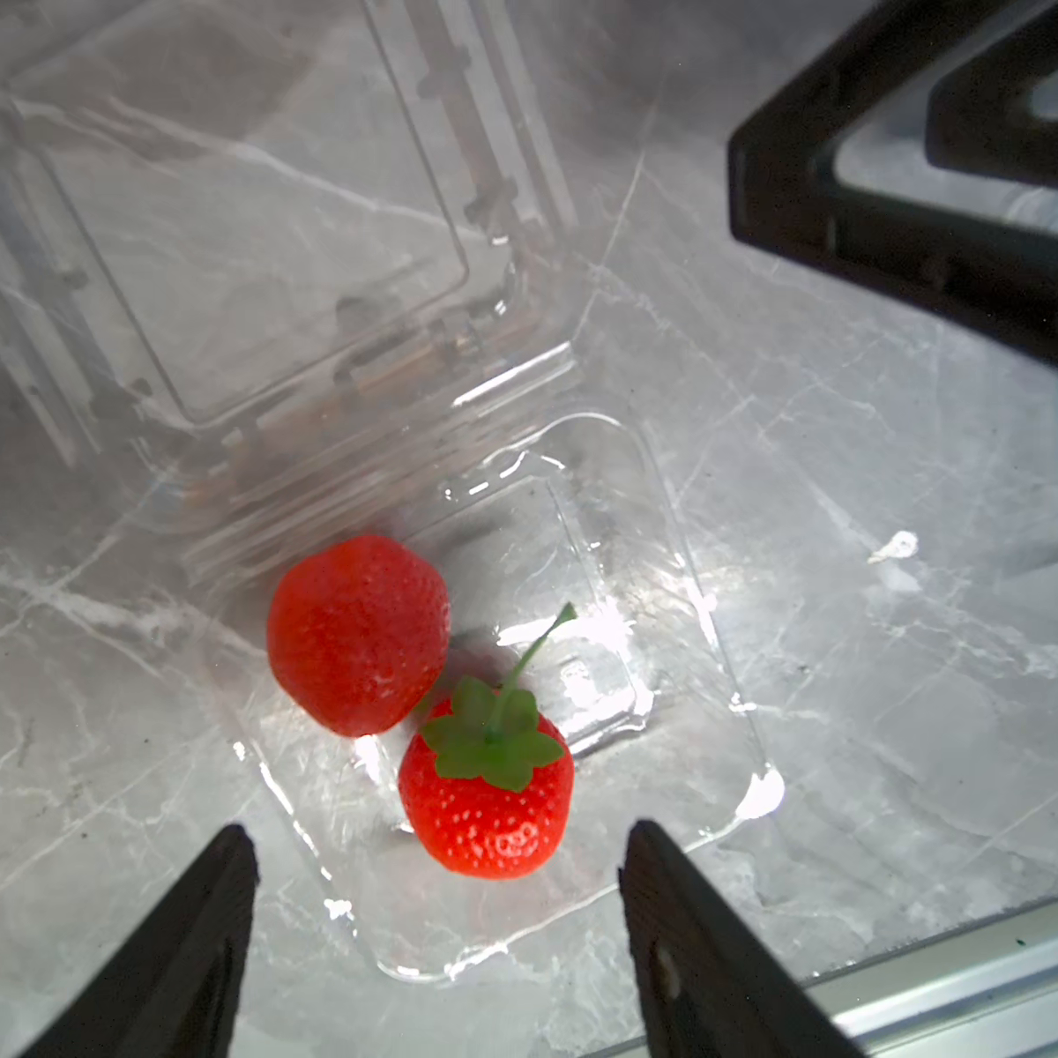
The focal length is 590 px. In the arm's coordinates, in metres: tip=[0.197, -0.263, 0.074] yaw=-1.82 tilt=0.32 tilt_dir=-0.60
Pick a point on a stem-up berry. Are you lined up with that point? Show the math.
Stem-up berry: at (485, 797)
Going straight down, the gripper lands at: (430, 744)
Error right in the image: about 0.011 m
Error up in the image: about -0.008 m
Image right, in the arm's axes = (cos(yaw), sin(yaw)) = (cos(-1.82), sin(-1.82)) = (-0.247, -0.969)
Image up, in the arm's axes = (-sin(yaw), cos(yaw)) = (0.969, -0.247)
Move = error right * image right + error up * image up = 0.011 * (-0.247, -0.969) + (-0.008) * (0.969, -0.247) = (-0.010, -0.009) m
Target = tip + move = (0.197, -0.263) + (-0.010, -0.009) = (0.187, -0.272) m
Length of the move = sqrt((-0.010)^2 + (-0.009)^2) = 0.013 m
Lined up (within 0.02 m)? 0.013 < 0.02, so yes
